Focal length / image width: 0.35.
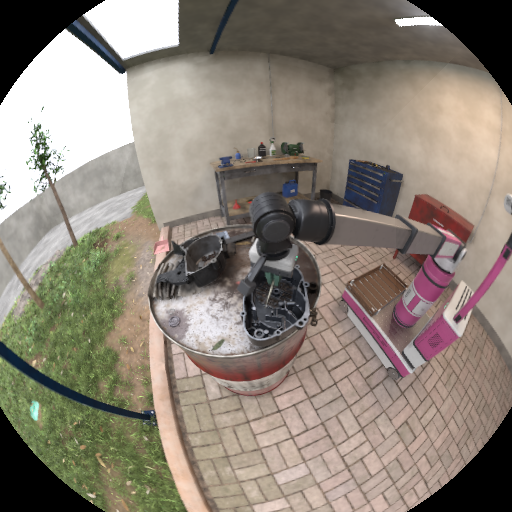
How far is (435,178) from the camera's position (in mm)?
1220

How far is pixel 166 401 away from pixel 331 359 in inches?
46.78

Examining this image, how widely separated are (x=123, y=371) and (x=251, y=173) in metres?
2.475

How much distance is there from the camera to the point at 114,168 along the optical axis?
15.874ft

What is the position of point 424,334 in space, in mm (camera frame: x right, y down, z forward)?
(931, 434, 606)

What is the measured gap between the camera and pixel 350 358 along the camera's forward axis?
1041mm

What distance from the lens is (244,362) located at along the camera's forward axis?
1.340 ft

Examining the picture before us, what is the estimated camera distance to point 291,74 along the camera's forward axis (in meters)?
1.722

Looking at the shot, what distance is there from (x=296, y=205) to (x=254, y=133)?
8.575 ft

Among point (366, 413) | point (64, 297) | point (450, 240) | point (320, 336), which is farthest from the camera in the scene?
point (64, 297)

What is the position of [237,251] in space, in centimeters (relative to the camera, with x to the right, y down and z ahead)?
(-7.0, -1.7, 67.9)

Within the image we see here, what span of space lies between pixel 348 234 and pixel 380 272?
1.380 meters

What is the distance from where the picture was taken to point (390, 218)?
14.65 inches

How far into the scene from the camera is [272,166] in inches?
82.22

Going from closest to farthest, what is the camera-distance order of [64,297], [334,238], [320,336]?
1. [334,238]
2. [320,336]
3. [64,297]

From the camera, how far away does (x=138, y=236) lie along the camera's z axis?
2586mm

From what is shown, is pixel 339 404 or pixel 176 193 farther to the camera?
pixel 176 193

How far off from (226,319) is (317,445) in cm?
108.1

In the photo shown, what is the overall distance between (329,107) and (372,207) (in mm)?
2025

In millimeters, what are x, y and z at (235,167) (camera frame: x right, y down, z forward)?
(-238, -1028, 1897)

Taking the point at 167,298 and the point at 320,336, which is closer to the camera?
the point at 167,298

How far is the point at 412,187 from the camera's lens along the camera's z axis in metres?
1.602

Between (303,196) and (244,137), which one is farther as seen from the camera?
(303,196)
